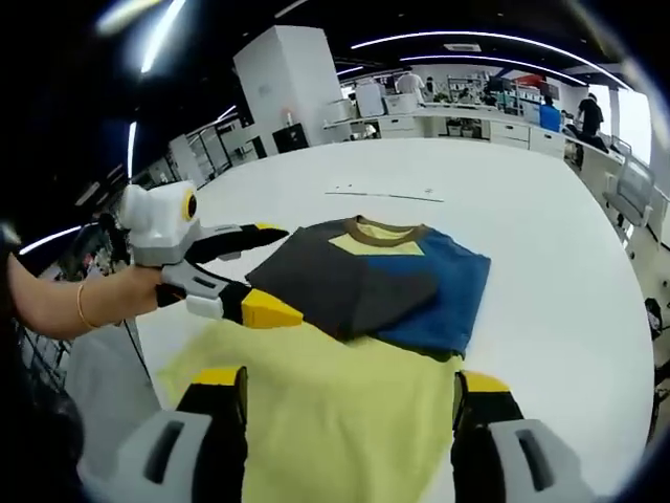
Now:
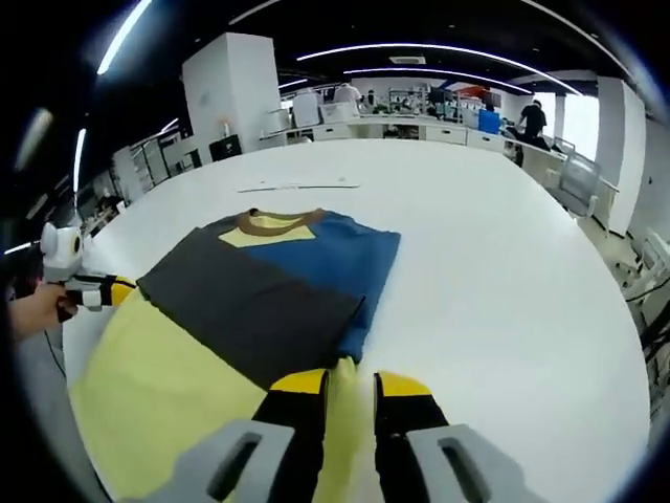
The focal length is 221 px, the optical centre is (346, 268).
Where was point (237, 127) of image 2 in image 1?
[300, 116]
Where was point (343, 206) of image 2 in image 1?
[436, 221]
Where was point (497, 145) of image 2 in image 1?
[559, 143]
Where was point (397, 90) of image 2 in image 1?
[455, 78]
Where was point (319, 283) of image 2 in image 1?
[435, 297]
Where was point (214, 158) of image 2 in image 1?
[279, 148]
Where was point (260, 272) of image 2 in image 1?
[383, 283]
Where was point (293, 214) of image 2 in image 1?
[397, 226]
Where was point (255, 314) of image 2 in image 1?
[387, 319]
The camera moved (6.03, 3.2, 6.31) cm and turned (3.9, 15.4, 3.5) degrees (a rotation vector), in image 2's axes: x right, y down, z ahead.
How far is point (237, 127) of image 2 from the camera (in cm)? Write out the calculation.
In image 1: (300, 116)
Lens distortion: too large to triangulate
Estimated depth ≈ 203.4 cm
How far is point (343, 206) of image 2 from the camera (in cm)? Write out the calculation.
In image 1: (436, 221)
Lens distortion: too large to triangulate
Estimated depth ≈ 31.3 cm
